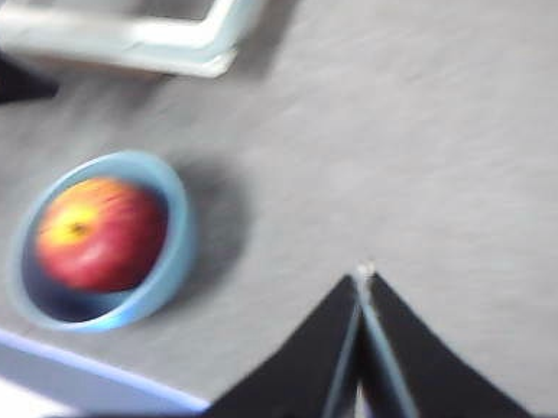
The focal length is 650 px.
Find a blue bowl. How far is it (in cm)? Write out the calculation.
Location: (45, 303)
Edges: (13, 274), (193, 214)
Size in the image = √((193 − 13)² + (274 − 214)²) = 190 px
Physical size ≈ 11.8 cm
Distance = focal length × physical size / size in the image = 650 × 11.8 / 190 = 40.4 cm
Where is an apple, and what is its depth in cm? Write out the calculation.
Location: (103, 227)
Edges: (73, 288), (126, 183)
Size in the image = √((126 − 73)² + (288 − 183)²) = 118 px
Physical size ≈ 7.2 cm
Distance = focal length × physical size / size in the image = 650 × 7.2 / 118 = 39.7 cm
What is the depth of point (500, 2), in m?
0.483
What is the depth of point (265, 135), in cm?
48.8
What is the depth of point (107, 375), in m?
0.432
